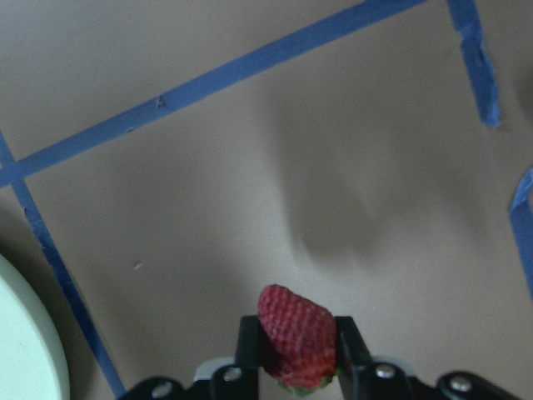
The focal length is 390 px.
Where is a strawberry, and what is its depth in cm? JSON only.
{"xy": [298, 327], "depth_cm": 14.0}
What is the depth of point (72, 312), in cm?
23.0
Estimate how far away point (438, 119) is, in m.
0.166
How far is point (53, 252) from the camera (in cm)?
22.3
